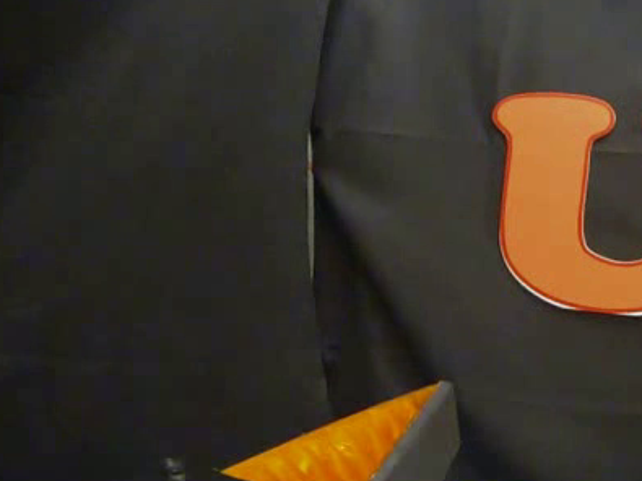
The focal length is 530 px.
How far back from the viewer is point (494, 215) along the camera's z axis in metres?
0.623

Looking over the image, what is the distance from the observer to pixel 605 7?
1.671 ft

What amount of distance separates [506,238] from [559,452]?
345mm

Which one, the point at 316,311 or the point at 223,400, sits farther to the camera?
the point at 316,311

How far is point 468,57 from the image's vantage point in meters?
0.627

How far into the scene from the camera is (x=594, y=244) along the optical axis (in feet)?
1.805

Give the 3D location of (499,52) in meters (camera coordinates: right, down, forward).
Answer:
(0.220, -0.278, 0.603)

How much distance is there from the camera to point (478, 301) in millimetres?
640

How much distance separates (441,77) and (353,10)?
18.3 centimetres

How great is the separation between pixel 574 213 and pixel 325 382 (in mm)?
471

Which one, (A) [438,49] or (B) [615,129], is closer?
(B) [615,129]

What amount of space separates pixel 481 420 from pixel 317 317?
0.925ft

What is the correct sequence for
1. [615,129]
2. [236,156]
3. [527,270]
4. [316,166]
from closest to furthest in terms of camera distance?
[615,129], [527,270], [236,156], [316,166]

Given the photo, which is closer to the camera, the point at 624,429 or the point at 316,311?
the point at 624,429

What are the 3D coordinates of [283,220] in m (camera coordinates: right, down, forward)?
(-0.052, -0.029, 0.715)

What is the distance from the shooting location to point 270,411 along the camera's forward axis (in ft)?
2.404

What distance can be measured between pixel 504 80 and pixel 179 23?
1.427 feet

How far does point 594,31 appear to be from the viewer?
1.716ft

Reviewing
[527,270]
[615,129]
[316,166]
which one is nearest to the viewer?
[615,129]

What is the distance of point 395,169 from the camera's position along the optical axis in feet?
2.229

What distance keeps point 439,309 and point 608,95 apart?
38.3 centimetres

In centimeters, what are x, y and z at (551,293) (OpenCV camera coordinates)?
(27.5, 7.8, 58.4)

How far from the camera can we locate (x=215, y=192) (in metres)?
0.658
